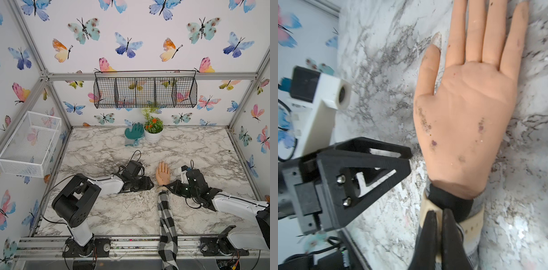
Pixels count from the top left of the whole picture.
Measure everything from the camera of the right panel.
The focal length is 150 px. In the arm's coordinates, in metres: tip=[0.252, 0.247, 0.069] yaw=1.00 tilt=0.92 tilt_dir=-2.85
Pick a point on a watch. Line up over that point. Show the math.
Watch: at (472, 224)
Where the gripper would land: (484, 197)
Error right in the picture ≈ 0.012 m (measured parallel to the ground, though from here the point appears left of the landing spot)
Error up in the picture ≈ -0.007 m
Picture right, in the arm's axes = (cos(yaw), sin(yaw)) = (cos(1.00), sin(1.00)) = (0.540, 0.841)
Picture up, in the arm's axes = (-sin(yaw), cos(yaw)) = (-0.841, 0.540)
Move = error right × picture right + error up × picture up = 0.012 × (0.540, 0.841) + (-0.007) × (-0.841, 0.540) = (0.012, 0.006) m
Target = tip + move = (0.252, 0.247) + (0.012, 0.006) = (0.264, 0.253) m
Length of the move = √(0.012² + 0.006²) = 0.013 m
Lined up before the move (within 0.02 m)? 0.013 < 0.02, so yes
